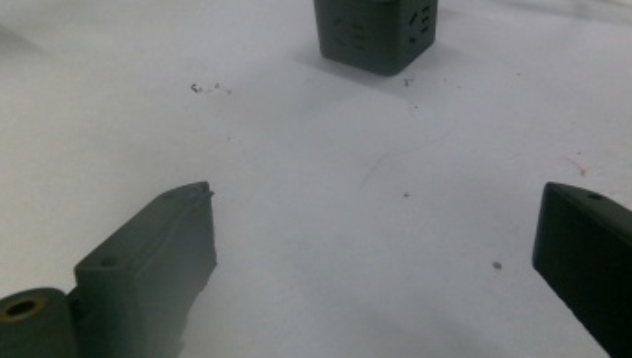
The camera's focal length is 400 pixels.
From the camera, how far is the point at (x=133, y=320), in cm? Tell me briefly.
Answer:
Somewhere near 6.6 centimetres.
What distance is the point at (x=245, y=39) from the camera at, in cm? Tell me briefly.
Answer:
It's about 29.1 centimetres away.
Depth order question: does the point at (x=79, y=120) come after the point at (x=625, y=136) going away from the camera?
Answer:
yes
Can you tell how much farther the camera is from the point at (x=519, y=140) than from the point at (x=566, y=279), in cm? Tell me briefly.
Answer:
Approximately 9.9 centimetres.
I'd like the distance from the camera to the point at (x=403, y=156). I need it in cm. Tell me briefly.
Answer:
It's 18.7 centimetres away.
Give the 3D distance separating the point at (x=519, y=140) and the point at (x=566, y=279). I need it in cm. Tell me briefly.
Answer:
Around 11.4 centimetres, point to point.
